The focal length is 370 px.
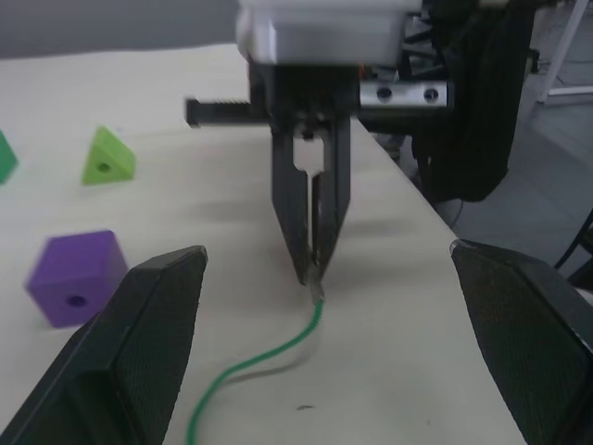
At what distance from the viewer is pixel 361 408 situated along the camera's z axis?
0.129 metres

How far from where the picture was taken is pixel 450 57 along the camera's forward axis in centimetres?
86.2

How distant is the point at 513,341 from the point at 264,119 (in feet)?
0.434

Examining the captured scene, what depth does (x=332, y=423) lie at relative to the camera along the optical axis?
0.410 feet

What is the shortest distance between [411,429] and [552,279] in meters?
0.080

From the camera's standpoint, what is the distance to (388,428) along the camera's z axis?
0.403 ft

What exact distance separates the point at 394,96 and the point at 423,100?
12 millimetres

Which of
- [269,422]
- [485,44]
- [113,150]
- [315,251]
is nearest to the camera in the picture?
[269,422]

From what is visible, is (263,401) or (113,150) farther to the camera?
(113,150)

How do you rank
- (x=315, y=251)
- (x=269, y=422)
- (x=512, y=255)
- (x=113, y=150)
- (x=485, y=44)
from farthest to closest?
(x=485, y=44)
(x=113, y=150)
(x=315, y=251)
(x=269, y=422)
(x=512, y=255)

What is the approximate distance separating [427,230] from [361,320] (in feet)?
0.256

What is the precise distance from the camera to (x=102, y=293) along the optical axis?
0.153 meters

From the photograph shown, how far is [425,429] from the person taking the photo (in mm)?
121

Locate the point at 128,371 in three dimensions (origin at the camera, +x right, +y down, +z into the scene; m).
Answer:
(-0.027, 0.024, 0.059)

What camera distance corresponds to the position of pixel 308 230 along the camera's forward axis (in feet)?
0.517

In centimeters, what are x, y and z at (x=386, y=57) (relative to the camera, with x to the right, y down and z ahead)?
(2.6, -4.7, 10.5)

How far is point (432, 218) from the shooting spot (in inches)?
8.53

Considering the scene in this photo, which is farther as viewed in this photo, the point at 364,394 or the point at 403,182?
the point at 403,182

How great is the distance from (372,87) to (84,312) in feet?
0.516

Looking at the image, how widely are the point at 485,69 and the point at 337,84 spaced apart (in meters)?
0.885

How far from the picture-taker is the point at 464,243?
0.310 feet

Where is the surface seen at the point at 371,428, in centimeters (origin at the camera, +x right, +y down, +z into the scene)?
(2.5, 7.1, 12.3)
